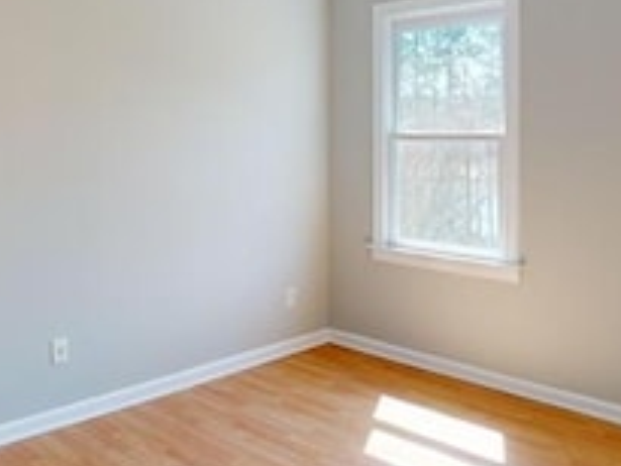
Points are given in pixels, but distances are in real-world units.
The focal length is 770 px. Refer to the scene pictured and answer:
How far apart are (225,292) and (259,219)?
0.49m

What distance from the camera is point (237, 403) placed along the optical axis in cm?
397

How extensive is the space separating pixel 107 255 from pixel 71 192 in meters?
0.38

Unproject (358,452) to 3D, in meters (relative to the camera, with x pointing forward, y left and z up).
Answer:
(3.37, -0.20, -0.95)

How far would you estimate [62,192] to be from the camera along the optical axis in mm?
3583

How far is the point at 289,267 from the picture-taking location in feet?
15.9

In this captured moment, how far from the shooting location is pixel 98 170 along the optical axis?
3732 mm

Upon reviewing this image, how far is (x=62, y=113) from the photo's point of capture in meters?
3.55

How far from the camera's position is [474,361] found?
435cm

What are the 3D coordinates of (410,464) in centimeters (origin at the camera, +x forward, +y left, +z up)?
(326, -41, -97)

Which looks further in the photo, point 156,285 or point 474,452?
point 156,285

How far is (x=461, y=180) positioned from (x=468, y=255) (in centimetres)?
43

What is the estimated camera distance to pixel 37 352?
140 inches

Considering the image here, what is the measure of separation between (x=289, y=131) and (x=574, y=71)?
174 centimetres

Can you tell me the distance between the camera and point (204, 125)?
4.23 meters

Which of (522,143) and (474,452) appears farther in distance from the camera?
(522,143)

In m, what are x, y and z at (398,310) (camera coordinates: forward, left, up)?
(4.73, -0.53, -0.47)

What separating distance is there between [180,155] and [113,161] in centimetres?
43

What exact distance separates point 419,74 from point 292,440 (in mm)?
2301

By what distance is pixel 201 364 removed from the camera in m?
4.33
